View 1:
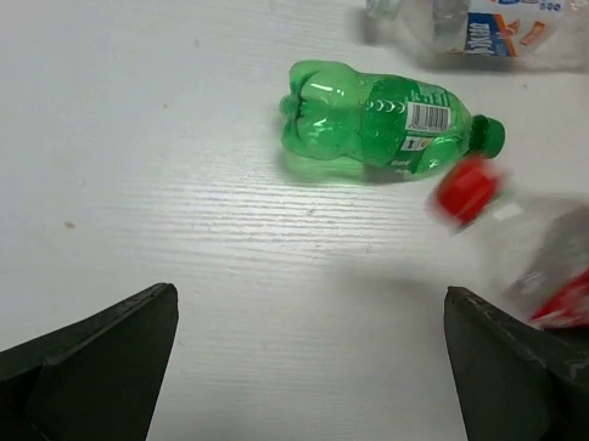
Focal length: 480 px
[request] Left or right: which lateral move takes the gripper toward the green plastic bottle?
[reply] Right.
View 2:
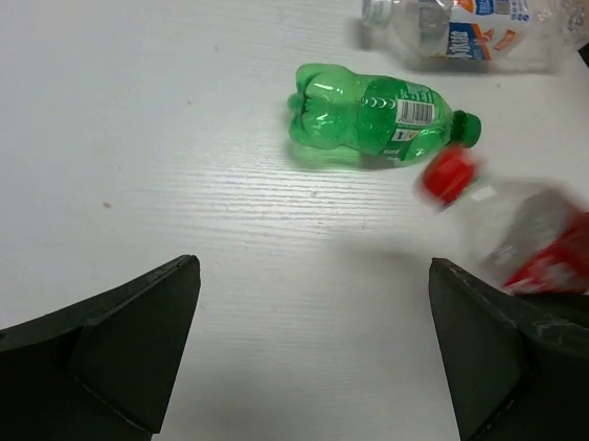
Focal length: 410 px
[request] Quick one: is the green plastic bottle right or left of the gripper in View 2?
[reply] Right.
